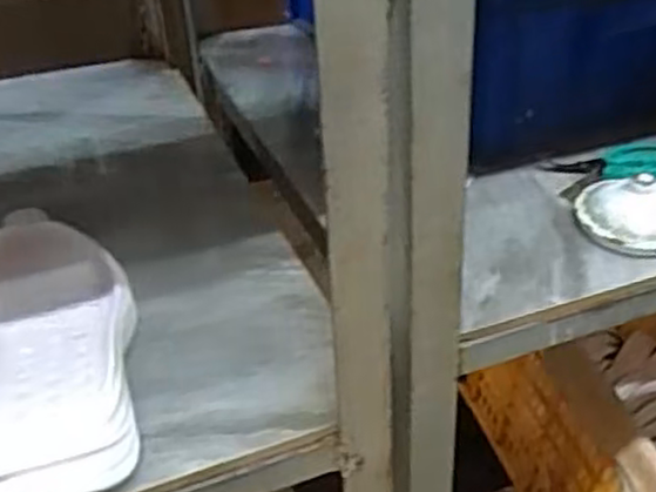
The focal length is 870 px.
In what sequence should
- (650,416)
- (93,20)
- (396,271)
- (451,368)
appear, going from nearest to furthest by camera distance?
(396,271) < (451,368) < (650,416) < (93,20)

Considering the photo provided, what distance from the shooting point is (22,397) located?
1.822 ft

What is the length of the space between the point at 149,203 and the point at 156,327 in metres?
0.226

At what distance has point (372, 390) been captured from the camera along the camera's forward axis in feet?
1.833

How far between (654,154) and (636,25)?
0.401ft

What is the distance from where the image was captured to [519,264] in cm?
68.4

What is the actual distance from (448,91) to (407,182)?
61 millimetres

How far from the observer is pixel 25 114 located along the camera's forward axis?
95.8cm

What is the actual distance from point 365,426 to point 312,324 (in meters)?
0.107

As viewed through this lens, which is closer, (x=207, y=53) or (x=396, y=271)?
(x=396, y=271)

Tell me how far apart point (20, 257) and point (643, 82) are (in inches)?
23.03

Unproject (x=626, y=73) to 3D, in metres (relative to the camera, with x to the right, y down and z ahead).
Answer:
(0.290, -0.168, 0.821)

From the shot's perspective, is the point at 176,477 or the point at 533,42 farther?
the point at 533,42

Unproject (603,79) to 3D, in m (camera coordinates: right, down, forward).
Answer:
(0.267, -0.162, 0.822)

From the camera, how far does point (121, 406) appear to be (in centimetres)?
53.6

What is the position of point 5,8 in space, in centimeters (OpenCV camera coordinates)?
(-58.9, -43.7, 171.7)

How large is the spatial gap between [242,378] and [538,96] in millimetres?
412

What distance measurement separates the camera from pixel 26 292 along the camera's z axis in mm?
668

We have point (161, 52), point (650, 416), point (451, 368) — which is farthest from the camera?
point (650, 416)

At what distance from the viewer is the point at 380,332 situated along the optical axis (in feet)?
1.759

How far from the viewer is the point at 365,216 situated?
1.552ft

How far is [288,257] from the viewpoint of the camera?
71.5 centimetres

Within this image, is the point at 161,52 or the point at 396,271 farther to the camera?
the point at 161,52
